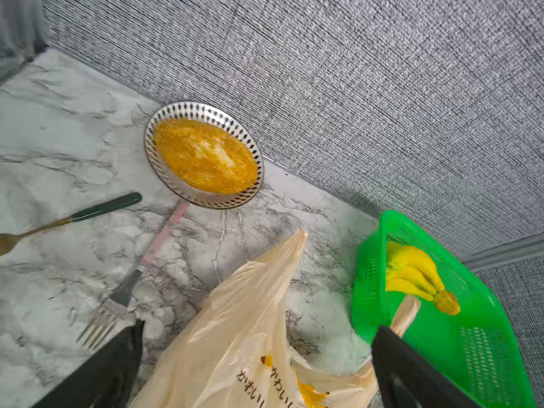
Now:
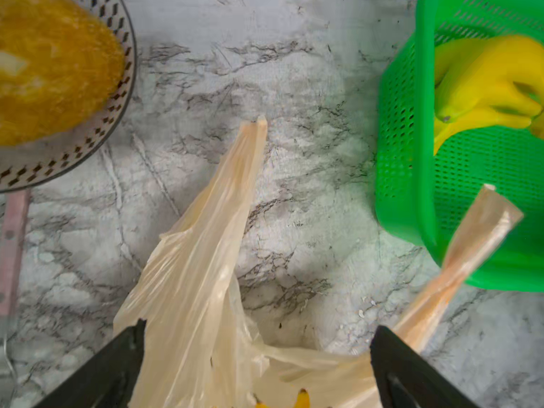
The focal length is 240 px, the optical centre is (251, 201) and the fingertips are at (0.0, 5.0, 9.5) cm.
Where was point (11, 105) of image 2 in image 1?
[220, 175]
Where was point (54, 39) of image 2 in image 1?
[245, 163]
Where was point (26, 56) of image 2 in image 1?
[235, 163]
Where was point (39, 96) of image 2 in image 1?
[229, 177]
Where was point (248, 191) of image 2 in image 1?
[296, 260]
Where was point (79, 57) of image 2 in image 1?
[247, 172]
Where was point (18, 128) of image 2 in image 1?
[211, 183]
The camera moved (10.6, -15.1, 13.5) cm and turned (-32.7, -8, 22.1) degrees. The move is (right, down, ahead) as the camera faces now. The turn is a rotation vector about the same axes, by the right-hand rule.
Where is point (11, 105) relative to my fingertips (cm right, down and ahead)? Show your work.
Same point in image 1: (220, 175)
Lens distortion: small
Corrected for the turn = (220, 175) rotated by (32.7, 8, -22.1) degrees = (210, 25)
Parallax in x = 210 − 11 = 199 px
Pixels from centre = 210 − 251 = -41 px
Depth = (focal length × move right − pixels from centre × move ahead) ÷ parallax = (240 × 10.6 − (-41) × 13.5) ÷ 199 = (2544 − (-553.5)) ÷ 199 = 3097.5 ÷ 199 = 15.6 cm
Right of the camera ≈ -15.7 cm
Down from the camera ≈ -5.9 cm
Offset = (right, down, depth) − fingertips = (-15.7, -5.9, 15.6) − (0.0, 5.0, 9.5) = (-15.7, -10.9, 6.1) cm
Is that point where the fingertips would close? no
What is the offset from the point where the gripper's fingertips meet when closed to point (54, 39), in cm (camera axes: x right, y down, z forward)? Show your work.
Same point in image 1: (245, 163)
Lens distortion: small
Corrected for the turn = (245, 163) rotated by (32.7, 8, -22.1) degrees = (231, -9)
Parallax in x = 231 − 54 = 177 px
Pixels from centre = 231 − 251 = -20 px
Depth = (focal length × move right − pixels from centre × move ahead) ÷ parallax = (240 × 10.6 − (-20) × 13.5) ÷ 177 = (2544 − (-270)) ÷ 177 = 2814 ÷ 177 = 15.9 cm
Right of the camera ≈ -13.2 cm
Down from the camera ≈ -10.1 cm
Offset = (right, down, depth) − fingertips = (-13.2, -10.1, 15.9) − (0.0, 5.0, 9.5) = (-13.2, -15.1, 6.4) cm
Is that point where the fingertips would close? no
